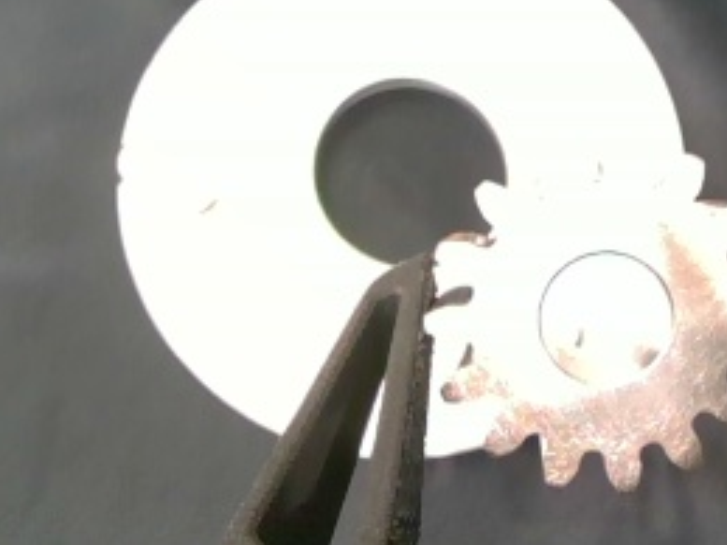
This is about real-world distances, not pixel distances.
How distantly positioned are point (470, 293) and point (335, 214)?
0.393 ft

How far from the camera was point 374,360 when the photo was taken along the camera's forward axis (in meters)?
0.106

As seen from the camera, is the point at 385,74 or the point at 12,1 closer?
the point at 385,74

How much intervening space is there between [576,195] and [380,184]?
0.428ft

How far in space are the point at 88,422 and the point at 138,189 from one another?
5.7 centimetres

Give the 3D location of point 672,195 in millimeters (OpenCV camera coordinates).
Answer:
(36, -9, 103)

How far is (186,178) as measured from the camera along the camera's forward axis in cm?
23.1

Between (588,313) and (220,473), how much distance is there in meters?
0.140

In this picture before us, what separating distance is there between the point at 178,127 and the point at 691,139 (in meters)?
0.130

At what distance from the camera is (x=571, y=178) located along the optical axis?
4.15 inches

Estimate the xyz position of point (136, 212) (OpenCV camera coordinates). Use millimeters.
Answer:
(-53, -14, 232)

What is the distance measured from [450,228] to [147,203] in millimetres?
73

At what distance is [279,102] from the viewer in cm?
23.5

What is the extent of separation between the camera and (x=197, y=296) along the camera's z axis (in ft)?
0.741

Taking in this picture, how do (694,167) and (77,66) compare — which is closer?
(694,167)

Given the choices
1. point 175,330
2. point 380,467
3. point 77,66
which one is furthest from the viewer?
point 77,66

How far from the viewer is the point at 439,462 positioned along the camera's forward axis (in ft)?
0.722

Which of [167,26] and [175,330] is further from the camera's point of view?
[167,26]

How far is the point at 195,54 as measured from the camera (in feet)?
0.785

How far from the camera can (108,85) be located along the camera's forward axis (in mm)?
247

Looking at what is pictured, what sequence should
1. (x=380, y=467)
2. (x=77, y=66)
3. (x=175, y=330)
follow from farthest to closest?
(x=77, y=66) → (x=175, y=330) → (x=380, y=467)

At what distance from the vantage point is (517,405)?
0.108 meters

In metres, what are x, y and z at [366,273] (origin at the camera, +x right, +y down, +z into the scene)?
(0.002, 0.001, 0.224)
